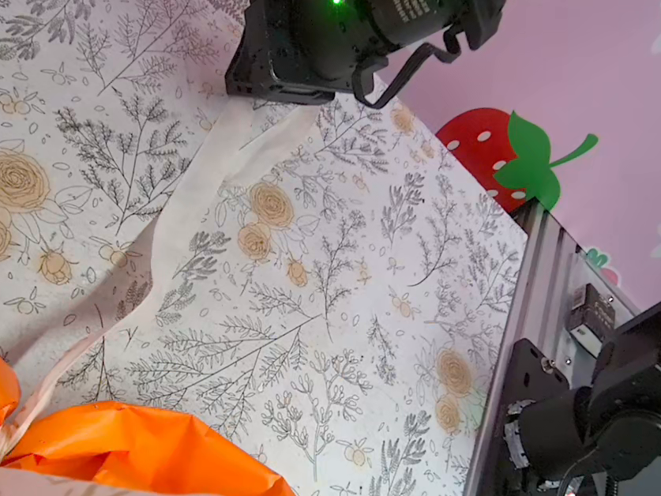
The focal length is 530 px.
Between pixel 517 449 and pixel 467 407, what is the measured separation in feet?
0.162

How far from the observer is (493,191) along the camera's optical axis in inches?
27.68

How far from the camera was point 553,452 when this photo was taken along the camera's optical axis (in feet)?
1.361

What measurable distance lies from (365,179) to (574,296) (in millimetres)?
283

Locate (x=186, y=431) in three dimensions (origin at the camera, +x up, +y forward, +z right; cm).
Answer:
(-8.7, 24.9, -7.3)

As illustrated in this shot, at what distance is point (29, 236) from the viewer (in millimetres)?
293

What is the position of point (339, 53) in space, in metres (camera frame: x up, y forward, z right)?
(0.108, 0.358, 0.002)

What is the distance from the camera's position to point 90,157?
1.122 ft

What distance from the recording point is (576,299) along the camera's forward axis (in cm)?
60.8

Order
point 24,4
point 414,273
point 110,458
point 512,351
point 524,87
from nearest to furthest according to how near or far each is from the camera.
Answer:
point 110,458
point 24,4
point 414,273
point 512,351
point 524,87

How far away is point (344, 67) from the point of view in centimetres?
36.7

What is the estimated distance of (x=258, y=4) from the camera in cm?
35.6

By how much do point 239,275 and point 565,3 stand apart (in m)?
0.415

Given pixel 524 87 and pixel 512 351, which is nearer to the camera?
pixel 512 351

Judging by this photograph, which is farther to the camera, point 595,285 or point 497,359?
point 595,285

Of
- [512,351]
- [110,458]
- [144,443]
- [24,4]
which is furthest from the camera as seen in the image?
[512,351]

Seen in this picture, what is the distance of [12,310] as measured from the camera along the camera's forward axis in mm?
266

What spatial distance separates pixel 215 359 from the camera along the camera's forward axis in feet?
1.068

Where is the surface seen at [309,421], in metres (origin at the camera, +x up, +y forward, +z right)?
(-0.111, 0.346, -0.015)

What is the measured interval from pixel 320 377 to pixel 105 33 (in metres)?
0.281

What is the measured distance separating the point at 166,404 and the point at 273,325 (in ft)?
0.324

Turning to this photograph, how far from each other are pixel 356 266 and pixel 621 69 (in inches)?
13.36
